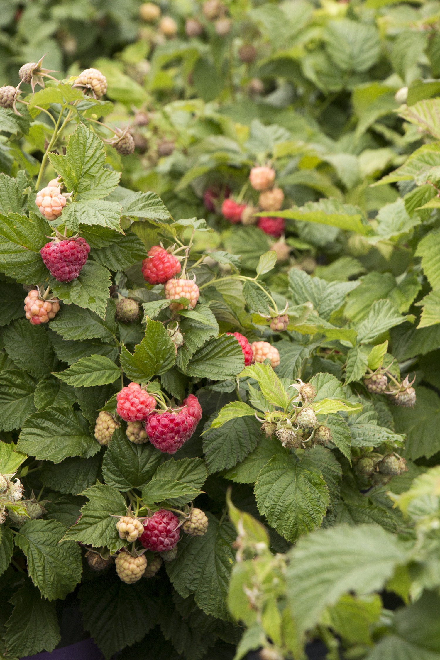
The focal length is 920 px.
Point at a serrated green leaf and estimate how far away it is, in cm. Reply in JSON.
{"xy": [338, 567], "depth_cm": 32.9}
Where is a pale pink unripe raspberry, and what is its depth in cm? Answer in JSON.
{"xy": [134, 403], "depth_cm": 44.5}
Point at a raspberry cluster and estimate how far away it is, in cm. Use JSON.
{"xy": [173, 426], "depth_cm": 44.1}
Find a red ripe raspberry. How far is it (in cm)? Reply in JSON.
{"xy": [65, 257], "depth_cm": 45.0}
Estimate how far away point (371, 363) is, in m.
0.526
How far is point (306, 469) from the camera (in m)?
0.478
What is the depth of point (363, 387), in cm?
54.1
